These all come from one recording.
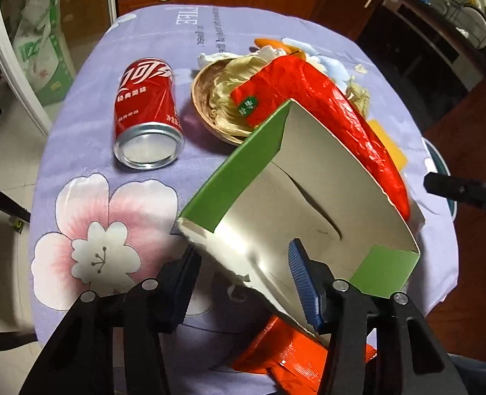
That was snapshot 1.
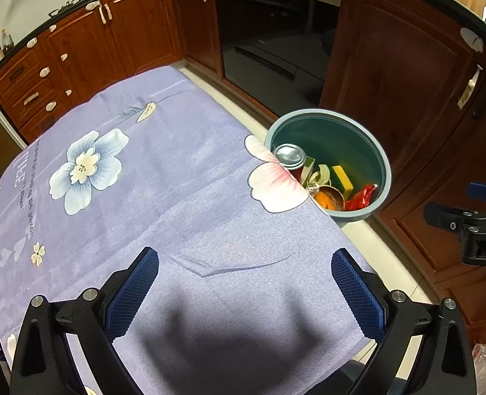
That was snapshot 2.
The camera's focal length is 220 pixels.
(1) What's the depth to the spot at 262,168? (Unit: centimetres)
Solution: 25.1
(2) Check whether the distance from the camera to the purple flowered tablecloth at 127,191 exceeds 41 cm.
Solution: No
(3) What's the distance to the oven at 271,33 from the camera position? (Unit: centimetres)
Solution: 55.7
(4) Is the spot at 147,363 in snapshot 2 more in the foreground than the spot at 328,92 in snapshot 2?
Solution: Yes
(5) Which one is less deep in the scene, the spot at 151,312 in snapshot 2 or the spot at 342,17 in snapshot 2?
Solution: spot at 151,312 in snapshot 2
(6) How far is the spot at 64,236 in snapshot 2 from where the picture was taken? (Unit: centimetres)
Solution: 21.4
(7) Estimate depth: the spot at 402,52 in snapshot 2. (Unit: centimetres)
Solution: 28.1
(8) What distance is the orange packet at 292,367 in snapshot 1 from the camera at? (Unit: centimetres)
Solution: 11.5
